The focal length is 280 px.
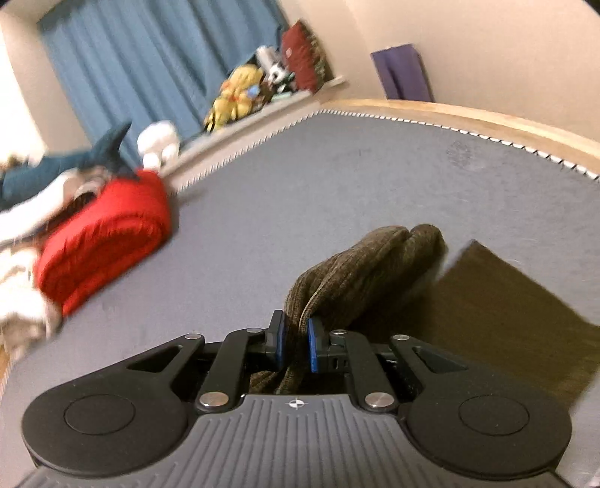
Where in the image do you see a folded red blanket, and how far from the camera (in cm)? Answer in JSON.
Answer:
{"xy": [105, 240], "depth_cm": 71.8}

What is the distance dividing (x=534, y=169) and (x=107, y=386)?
621 millimetres

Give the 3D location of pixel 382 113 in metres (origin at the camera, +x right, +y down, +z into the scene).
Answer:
(0.291, -0.508, 0.884)

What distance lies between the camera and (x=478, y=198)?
39.5cm

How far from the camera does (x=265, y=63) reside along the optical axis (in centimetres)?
138.4

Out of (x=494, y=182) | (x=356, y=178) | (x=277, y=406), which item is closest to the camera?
(x=277, y=406)

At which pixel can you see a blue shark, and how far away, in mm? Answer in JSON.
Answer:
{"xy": [67, 165], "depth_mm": 743}

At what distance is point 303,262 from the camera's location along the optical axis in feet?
1.523

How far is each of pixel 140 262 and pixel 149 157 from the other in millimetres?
655

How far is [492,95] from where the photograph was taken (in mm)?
714

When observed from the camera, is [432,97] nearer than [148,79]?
Yes

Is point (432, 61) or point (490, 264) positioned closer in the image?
point (490, 264)

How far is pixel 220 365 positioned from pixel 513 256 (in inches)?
14.46

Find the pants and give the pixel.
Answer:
[359,277]

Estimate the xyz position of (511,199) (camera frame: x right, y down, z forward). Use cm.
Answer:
(34.1, -9.0, 35.5)

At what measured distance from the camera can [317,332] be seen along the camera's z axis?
0.106 meters

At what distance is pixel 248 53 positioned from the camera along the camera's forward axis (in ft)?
5.131

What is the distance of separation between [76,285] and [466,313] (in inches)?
43.40

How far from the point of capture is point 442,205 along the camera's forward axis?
422 millimetres

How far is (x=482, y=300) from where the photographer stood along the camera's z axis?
26.9 centimetres
